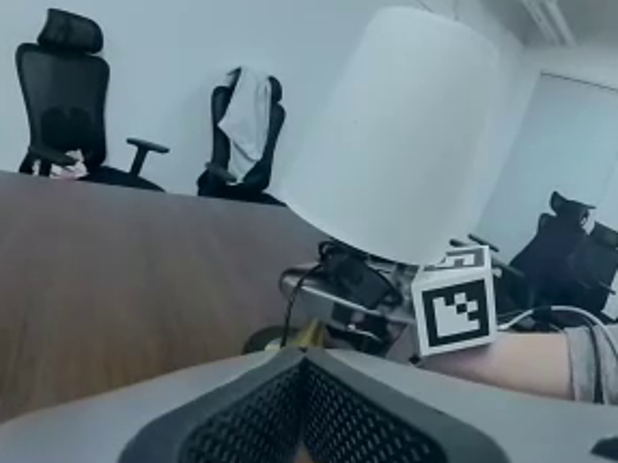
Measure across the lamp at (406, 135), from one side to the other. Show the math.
Real size ≈ 13.0 cm
Opposite edges: (329, 93), (479, 175)
Apparent size = √((479 − 329)² + (175 − 93)²) = 171 px
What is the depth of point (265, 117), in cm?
191.1
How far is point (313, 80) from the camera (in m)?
2.073
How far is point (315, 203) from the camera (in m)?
0.229
